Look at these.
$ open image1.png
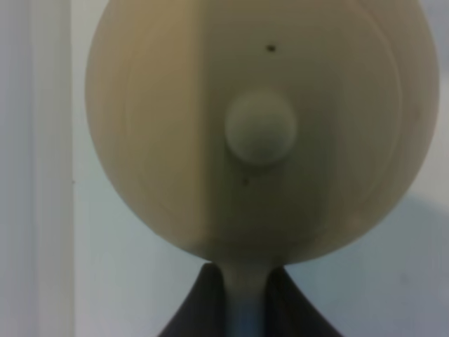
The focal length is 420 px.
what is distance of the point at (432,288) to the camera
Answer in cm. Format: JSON {"value_cm": 18.5}
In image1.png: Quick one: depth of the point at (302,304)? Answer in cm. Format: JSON {"value_cm": 9.5}
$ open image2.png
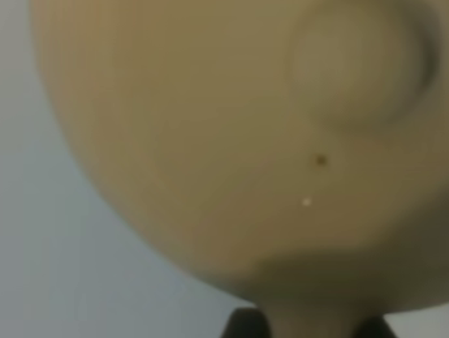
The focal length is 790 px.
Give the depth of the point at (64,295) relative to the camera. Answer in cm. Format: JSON {"value_cm": 31.7}
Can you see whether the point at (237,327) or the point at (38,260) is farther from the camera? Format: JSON {"value": "point at (38,260)"}
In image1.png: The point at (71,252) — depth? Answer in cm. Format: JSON {"value_cm": 32.5}
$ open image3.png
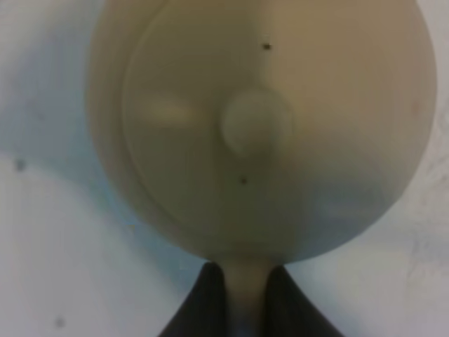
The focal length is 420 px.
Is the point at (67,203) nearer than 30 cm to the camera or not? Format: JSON {"value": true}
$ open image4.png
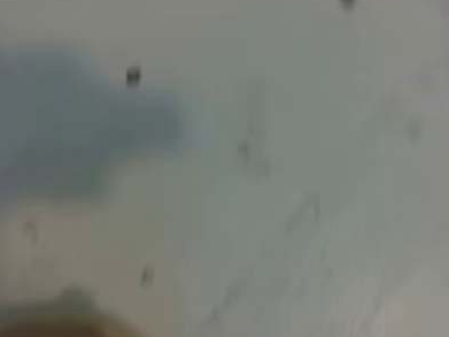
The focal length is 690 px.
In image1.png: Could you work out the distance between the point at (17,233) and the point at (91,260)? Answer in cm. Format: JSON {"value_cm": 8.4}
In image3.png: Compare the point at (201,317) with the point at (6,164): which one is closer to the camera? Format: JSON {"value": "point at (201,317)"}
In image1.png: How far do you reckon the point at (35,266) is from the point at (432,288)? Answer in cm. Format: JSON {"value_cm": 29.8}
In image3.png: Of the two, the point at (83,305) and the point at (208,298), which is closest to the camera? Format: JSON {"value": "point at (208,298)"}
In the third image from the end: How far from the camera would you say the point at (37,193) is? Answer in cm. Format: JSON {"value_cm": 30.7}
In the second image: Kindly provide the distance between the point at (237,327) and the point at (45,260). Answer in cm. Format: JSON {"value_cm": 21.4}
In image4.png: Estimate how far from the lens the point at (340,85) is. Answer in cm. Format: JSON {"value_cm": 30.9}
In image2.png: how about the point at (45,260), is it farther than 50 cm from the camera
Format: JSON {"value": false}
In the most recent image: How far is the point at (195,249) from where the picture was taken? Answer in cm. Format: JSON {"value_cm": 30.2}
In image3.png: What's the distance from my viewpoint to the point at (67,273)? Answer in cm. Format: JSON {"value_cm": 22.9}
